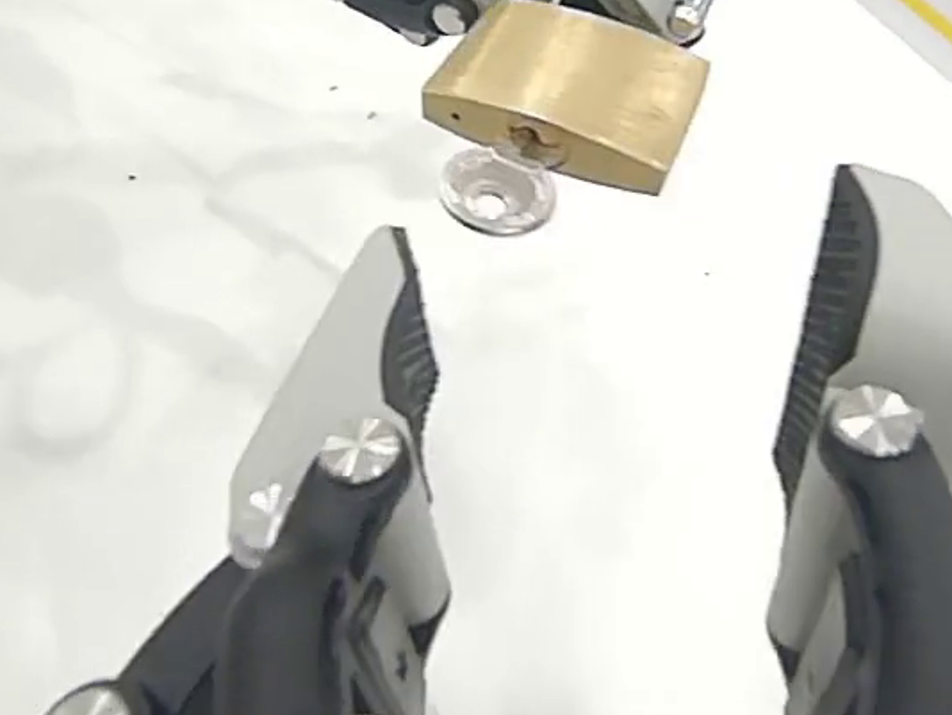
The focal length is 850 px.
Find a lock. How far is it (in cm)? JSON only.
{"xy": [590, 97], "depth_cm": 15.7}
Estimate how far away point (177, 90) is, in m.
0.361
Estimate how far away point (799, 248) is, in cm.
38.0
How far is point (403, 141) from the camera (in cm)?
37.0
